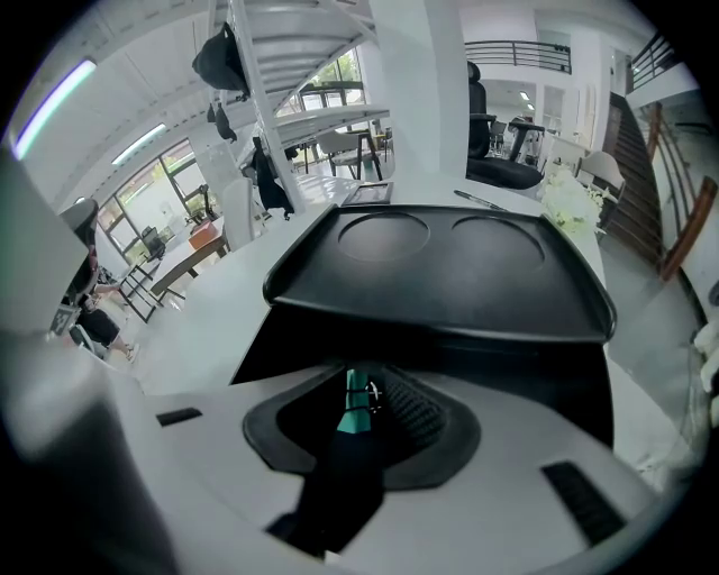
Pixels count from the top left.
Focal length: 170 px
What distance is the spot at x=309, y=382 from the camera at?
The camera is 0.073 m from the spot at x=309, y=382.
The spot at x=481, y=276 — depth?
Roughly 0.095 m.
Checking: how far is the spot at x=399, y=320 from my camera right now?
The spot at x=399, y=320 sits about 0.087 m away.
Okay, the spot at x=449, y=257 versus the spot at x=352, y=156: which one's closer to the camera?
Looks like the spot at x=449, y=257.
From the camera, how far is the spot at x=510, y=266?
The depth is 0.095 m.
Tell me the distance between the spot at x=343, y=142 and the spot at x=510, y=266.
Looks like 1.537 m.
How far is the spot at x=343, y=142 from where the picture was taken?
Depth: 1.119 m.
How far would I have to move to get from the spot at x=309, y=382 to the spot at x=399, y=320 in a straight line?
Looks like 0.055 m.
